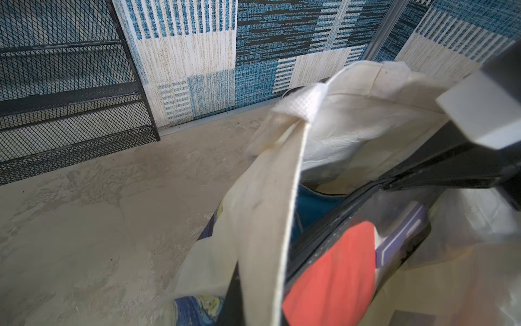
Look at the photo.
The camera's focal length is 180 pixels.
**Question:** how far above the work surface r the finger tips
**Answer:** 246 mm.

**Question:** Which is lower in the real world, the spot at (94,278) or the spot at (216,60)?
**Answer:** The spot at (94,278).

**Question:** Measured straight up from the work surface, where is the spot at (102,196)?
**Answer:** 0 mm.

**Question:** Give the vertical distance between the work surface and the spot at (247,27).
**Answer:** 178 mm.

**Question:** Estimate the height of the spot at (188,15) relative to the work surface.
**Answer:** 208 mm.

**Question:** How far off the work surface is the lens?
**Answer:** 352 mm.

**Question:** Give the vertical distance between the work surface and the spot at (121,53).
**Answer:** 170 mm.

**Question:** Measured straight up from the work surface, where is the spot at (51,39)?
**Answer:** 196 mm.

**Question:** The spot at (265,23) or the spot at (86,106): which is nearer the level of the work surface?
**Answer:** The spot at (86,106).

